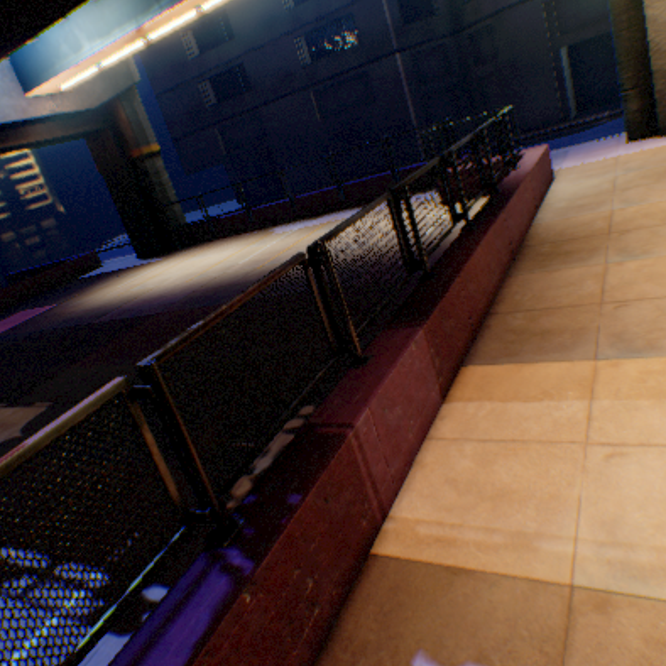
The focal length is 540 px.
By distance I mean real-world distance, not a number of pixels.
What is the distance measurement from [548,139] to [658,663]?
24884mm

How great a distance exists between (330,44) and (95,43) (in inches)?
649

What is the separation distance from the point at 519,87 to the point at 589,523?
2677cm

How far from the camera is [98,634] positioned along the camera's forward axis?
299 cm

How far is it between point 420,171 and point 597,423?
4.37 m

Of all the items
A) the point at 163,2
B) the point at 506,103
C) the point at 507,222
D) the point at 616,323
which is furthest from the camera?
the point at 506,103

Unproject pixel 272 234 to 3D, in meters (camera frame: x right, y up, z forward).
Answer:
(-2.39, 3.97, 21.15)

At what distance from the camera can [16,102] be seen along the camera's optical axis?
1874 cm

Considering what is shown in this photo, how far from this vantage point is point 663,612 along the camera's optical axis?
3347 millimetres

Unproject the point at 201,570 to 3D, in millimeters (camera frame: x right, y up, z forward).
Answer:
(-811, -1453, 3368)

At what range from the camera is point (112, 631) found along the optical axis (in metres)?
4.46

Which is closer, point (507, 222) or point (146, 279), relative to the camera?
point (507, 222)

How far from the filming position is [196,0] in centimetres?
1509

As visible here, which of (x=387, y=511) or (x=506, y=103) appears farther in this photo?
(x=506, y=103)

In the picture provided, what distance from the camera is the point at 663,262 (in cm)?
778

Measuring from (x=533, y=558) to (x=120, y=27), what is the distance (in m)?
18.3

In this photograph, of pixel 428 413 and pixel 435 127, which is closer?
pixel 428 413

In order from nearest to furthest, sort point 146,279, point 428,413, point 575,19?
1. point 428,413
2. point 146,279
3. point 575,19

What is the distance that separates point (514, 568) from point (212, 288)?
41.9 feet

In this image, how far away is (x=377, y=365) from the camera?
5.25 metres

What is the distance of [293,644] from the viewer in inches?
138

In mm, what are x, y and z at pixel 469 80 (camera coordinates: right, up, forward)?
(7385, 13835, 29229)

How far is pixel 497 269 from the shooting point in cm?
878
